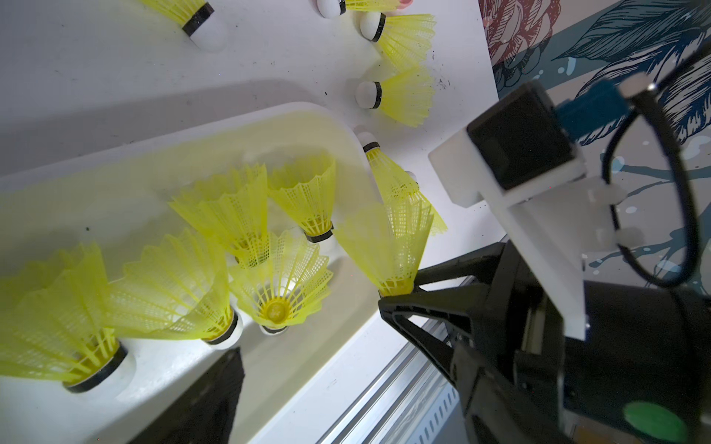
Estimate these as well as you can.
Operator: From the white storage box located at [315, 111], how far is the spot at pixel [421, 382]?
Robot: 32.3 cm.
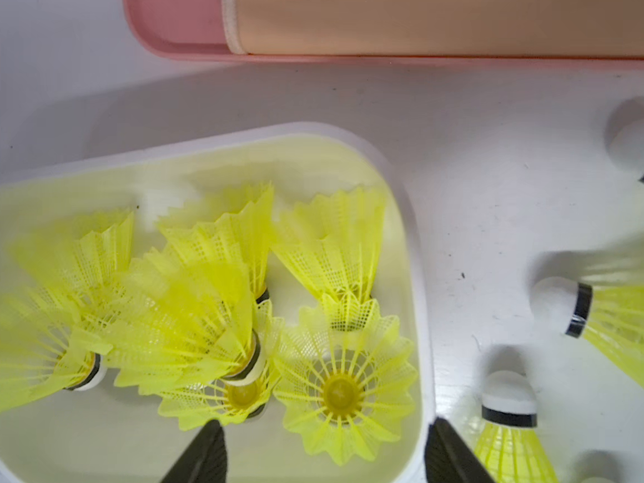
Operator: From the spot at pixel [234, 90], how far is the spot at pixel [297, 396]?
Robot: 16.3 cm.
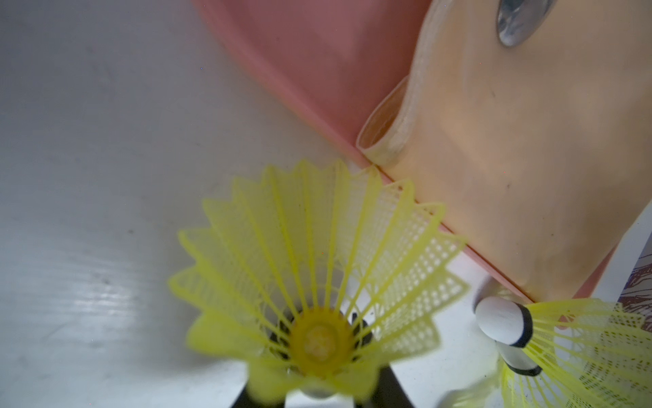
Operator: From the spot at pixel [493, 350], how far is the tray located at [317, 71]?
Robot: 24.2 cm.
